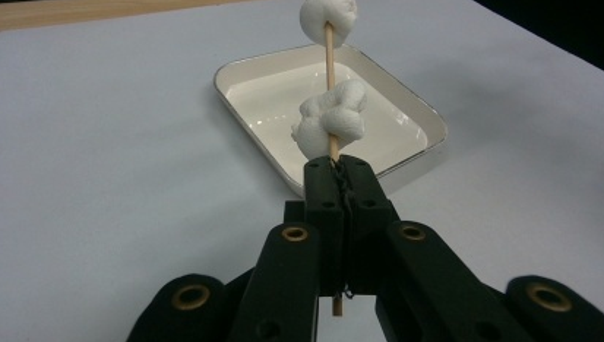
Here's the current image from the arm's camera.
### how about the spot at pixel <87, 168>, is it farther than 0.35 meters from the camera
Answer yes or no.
No.

